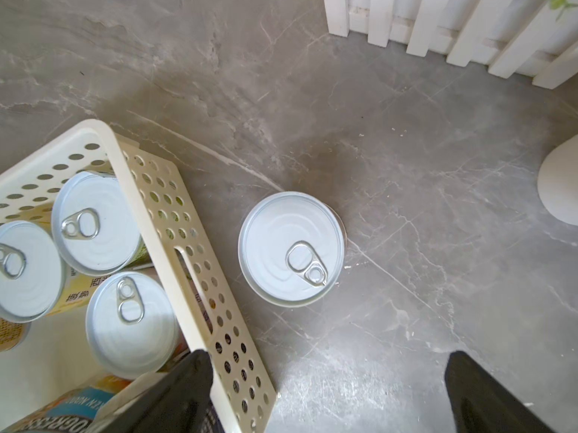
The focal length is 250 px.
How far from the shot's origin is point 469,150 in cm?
20.2

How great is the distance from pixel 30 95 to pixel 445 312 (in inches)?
18.87

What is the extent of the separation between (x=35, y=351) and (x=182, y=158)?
0.836 ft

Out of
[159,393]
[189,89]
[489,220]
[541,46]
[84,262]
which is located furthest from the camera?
[189,89]

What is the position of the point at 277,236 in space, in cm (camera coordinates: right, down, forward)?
(-0.7, 1.3, 18.2)

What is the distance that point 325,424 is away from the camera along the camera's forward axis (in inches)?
9.02

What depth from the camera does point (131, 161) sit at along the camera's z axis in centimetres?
19.3

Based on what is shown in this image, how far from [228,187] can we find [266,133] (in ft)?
0.201

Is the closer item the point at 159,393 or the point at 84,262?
the point at 159,393

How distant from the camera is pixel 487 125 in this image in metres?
0.199

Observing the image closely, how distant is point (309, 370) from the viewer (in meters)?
0.233

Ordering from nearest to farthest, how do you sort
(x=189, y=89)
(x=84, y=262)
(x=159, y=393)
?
(x=159, y=393) → (x=84, y=262) → (x=189, y=89)

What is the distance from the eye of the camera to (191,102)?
0.886 feet

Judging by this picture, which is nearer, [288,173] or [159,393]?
[159,393]

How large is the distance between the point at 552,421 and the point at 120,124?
18.88 inches

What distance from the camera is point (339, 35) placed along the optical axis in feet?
0.762

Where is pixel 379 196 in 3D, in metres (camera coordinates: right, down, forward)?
(0.084, -0.017, 0.220)

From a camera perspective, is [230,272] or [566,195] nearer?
[566,195]

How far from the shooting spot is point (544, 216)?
186 millimetres

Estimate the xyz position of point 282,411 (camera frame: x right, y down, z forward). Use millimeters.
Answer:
(-5, 173, 240)

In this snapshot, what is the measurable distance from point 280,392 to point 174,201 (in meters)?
0.190

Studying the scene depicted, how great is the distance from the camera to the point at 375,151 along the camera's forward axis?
0.222 metres

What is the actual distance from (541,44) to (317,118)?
0.170 meters
